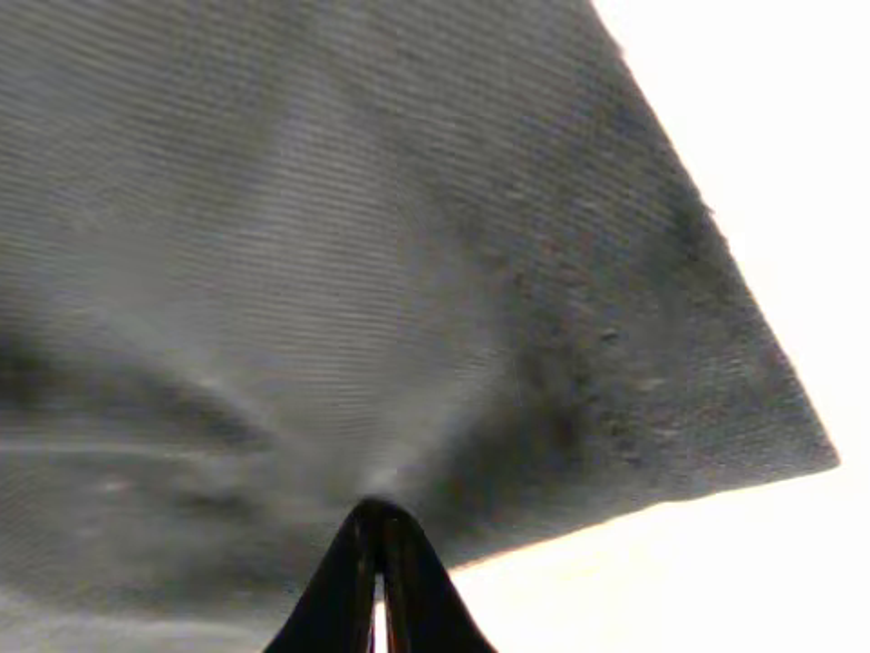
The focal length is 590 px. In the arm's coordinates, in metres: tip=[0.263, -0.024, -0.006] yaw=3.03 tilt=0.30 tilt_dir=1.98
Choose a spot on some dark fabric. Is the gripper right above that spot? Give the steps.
Dark fabric: pixel (274, 260)
Where the gripper would land: (378, 467)
Offset right in the image ≈ -0.014 m
Offset up in the image ≈ 0.045 m
Image right, in the arm's axes = (cos(yaw), sin(yaw)) = (cos(3.03), sin(3.03)) = (-0.994, 0.111)
Image up, in the arm's axes = (-sin(yaw), cos(yaw)) = (-0.111, -0.994)
Move = offset right × image right + offset up × image up = -0.014 × (-0.994, 0.111) + 0.045 × (-0.111, -0.994) = (0.009, -0.046) m
New position = tip + move = (0.263, -0.024) + (0.009, -0.046) = (0.272, -0.070) m
Distance to move = √(0.009² + (-0.046)²) = 0.047 m
Lined up (within 0.02 m)? 0.047 ≥ 0.02, so no
